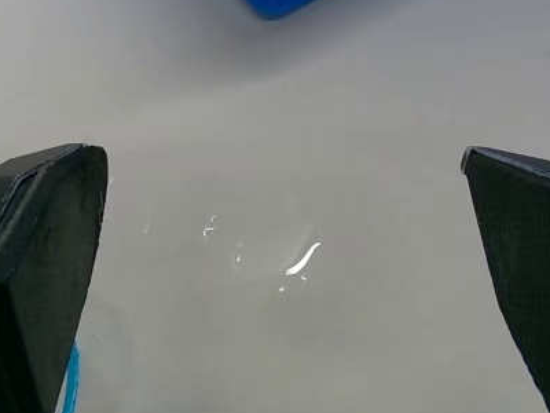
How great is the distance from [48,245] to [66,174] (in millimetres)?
12

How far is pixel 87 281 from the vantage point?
0.284ft

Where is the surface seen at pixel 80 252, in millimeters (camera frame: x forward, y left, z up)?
(82, 30, -7)

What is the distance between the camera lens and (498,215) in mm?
89

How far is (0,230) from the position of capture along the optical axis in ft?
0.201

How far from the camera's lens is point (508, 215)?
8.6 cm

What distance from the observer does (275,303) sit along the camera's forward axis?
15.4 centimetres

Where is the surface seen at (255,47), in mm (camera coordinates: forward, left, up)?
(220, 8, 65)

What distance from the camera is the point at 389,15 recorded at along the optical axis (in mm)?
216

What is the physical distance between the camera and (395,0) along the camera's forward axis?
21.9 centimetres

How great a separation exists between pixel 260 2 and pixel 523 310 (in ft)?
0.581

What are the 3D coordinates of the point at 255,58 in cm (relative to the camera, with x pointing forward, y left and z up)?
(21.7, 0.8, 6.0)

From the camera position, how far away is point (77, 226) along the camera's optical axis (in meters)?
0.080

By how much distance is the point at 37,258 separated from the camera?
6.4 centimetres

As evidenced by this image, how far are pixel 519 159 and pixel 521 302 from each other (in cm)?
2.2
